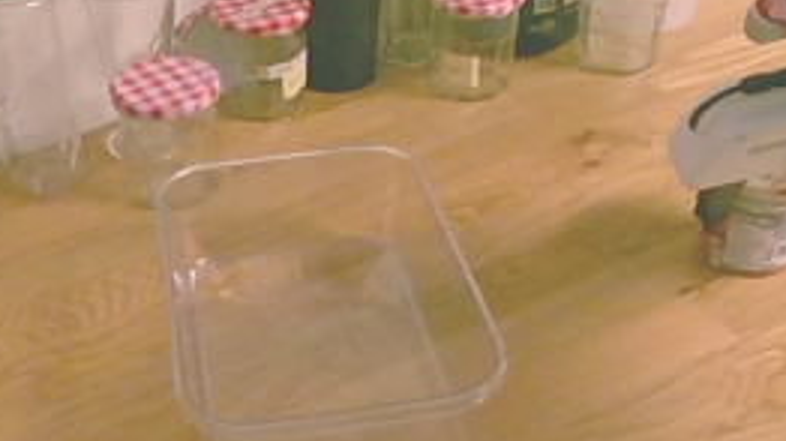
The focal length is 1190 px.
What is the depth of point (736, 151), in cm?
67.5
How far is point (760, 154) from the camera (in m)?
0.69
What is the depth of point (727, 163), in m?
0.69
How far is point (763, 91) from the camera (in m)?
0.64
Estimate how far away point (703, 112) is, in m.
0.66
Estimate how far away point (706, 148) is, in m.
0.67
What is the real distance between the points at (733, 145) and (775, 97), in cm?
3.3
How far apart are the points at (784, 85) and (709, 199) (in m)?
0.15
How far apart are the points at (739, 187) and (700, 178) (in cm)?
6.1
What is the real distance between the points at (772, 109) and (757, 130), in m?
0.01
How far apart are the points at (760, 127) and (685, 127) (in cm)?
4.6
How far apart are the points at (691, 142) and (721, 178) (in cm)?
3.7
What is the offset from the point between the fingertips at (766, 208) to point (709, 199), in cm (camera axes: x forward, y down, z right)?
-3.6, -0.4, -5.3
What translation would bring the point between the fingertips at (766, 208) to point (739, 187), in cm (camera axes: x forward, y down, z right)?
-7.4, -1.0, -4.8
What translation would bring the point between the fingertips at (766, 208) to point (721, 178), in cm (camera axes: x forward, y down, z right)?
-11.2, -1.3, -7.4
